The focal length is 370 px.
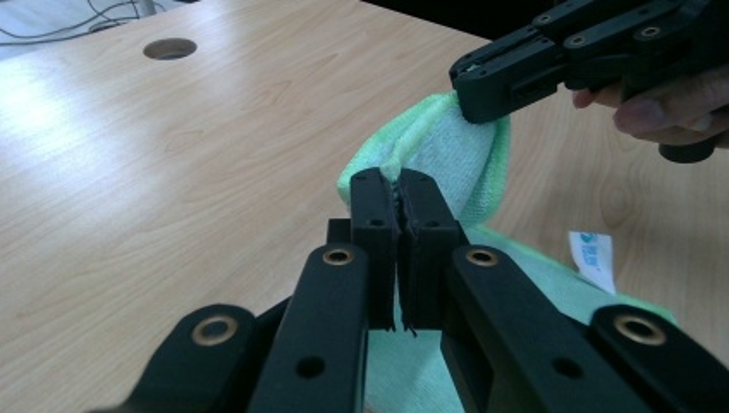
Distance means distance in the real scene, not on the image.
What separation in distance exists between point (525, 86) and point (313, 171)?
5.91 inches

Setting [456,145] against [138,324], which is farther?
[138,324]

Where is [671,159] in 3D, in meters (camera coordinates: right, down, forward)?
(0.170, -0.026, 0.206)

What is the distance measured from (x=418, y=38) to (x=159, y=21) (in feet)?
0.960

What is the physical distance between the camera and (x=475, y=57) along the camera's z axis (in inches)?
6.40

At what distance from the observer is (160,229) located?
0.711ft

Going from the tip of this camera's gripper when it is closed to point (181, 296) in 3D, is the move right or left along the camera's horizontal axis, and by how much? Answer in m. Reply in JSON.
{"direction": "left", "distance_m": 0.098}

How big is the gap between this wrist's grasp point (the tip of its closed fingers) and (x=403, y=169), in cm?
1.0

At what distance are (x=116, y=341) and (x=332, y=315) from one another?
6.40 inches

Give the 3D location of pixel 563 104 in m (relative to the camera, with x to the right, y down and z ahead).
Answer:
(0.185, -0.096, 0.346)

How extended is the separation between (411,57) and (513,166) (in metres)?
0.181

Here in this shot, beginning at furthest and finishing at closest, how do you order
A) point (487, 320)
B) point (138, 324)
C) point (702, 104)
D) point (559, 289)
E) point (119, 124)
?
point (119, 124)
point (559, 289)
point (138, 324)
point (702, 104)
point (487, 320)

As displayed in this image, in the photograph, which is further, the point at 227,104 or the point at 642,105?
the point at 227,104

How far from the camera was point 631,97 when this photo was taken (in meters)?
0.164

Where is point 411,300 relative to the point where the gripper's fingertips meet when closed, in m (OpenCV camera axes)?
(0.006, 0.026, -0.022)

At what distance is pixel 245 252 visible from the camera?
210mm

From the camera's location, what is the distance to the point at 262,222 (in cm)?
22.5

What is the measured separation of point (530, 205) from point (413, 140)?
6.27 inches

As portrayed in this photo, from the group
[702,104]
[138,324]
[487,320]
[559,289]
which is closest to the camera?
[487,320]

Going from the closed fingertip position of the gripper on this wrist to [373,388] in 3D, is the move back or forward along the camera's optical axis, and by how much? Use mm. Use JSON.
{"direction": "forward", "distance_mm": 54}

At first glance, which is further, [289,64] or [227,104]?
[289,64]

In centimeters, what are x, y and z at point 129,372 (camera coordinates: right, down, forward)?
(-10.3, 7.3, 16.2)

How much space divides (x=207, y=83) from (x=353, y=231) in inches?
12.01

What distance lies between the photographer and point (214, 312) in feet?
0.211

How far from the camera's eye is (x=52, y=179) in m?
0.238

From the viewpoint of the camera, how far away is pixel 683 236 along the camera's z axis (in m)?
0.240

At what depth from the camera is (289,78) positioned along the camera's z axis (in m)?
0.346
